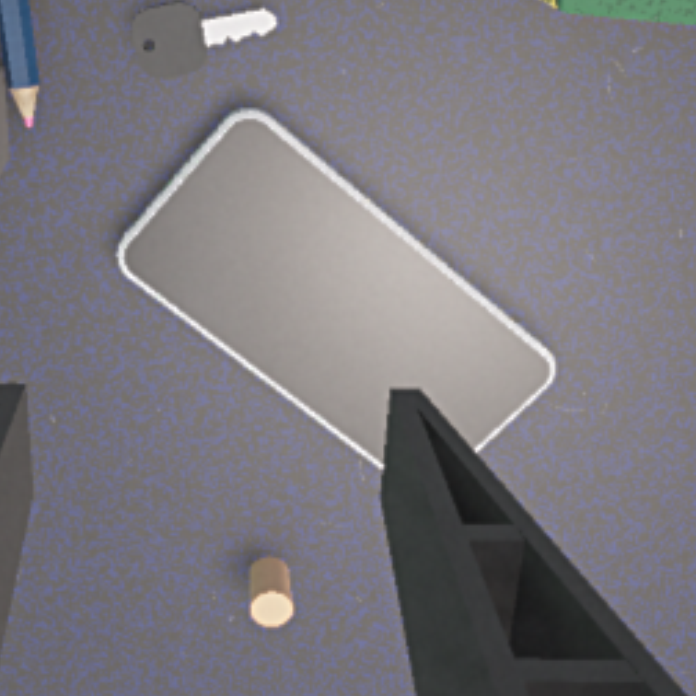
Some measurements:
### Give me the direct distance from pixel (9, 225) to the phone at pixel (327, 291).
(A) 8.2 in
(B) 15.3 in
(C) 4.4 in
(C) 4.4 in

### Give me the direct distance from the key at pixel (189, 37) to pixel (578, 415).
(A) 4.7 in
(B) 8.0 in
(B) 8.0 in

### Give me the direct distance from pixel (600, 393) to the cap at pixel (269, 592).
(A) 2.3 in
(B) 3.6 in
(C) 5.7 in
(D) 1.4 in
(C) 5.7 in

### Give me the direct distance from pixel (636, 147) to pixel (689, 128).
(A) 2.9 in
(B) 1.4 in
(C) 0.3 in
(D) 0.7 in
(D) 0.7 in

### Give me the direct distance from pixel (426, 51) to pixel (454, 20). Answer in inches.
0.5 in.

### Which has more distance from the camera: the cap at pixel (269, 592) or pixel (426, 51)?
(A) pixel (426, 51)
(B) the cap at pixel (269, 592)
(B) the cap at pixel (269, 592)

